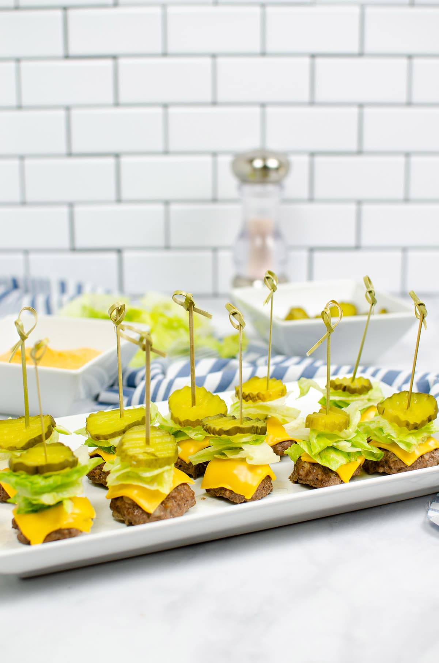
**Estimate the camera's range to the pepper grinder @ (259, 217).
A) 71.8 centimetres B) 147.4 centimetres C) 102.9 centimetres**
C

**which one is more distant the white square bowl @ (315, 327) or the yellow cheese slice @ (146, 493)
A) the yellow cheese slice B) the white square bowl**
B

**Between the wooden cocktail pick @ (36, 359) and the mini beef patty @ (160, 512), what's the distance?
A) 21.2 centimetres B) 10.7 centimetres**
B

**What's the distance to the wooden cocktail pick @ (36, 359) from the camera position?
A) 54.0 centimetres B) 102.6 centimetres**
A

